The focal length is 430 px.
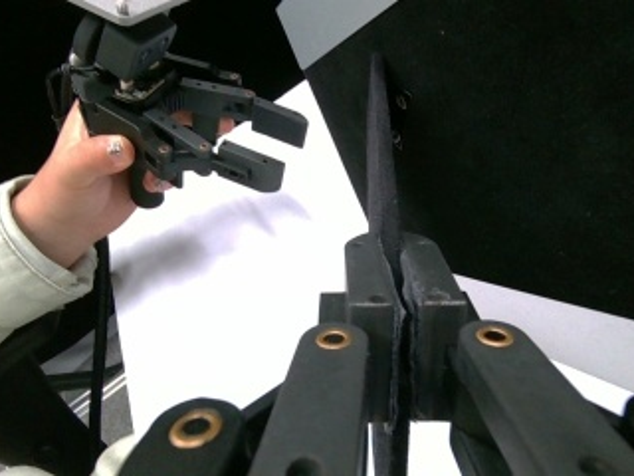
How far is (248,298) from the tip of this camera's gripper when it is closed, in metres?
0.201

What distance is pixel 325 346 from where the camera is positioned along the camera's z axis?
0.069m

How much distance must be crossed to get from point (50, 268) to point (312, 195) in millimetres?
200

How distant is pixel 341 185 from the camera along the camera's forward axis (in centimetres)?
34.2

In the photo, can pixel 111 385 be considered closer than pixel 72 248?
No

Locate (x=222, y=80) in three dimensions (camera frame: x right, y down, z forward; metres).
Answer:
(-0.066, -0.112, 0.310)

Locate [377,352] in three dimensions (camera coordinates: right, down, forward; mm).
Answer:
(11, 21, 77)

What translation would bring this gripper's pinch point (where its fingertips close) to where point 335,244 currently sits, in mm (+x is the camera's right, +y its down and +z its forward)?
(-4, -2, 186)

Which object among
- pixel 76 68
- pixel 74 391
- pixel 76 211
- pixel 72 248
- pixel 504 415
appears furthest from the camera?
pixel 74 391

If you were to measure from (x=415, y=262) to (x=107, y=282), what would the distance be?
1.231 ft

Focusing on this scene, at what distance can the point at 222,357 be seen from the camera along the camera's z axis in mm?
272

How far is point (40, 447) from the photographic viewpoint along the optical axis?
1.396 ft

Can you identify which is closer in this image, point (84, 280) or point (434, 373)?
point (434, 373)

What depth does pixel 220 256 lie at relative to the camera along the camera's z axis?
0.348m

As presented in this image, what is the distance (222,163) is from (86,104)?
0.283 feet

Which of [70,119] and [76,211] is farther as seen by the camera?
[76,211]

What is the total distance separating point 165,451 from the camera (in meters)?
0.054

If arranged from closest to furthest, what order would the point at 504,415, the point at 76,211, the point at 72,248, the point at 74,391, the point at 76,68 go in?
the point at 504,415 < the point at 76,68 < the point at 76,211 < the point at 72,248 < the point at 74,391

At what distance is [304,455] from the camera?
0.049 m

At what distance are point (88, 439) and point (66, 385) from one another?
0.855 m

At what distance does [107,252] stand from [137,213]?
0.240 feet

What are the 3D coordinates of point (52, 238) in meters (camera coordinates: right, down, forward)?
(-0.192, 0.001, 0.329)

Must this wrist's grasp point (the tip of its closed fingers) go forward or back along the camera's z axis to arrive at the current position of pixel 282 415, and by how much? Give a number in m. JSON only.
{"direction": "back", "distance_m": 0.056}

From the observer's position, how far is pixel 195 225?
39.9cm

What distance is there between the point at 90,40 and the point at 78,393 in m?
1.189

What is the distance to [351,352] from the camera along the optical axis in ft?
0.219

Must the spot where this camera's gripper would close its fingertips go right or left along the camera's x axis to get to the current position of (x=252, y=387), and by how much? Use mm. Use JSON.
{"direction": "left", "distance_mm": 53}
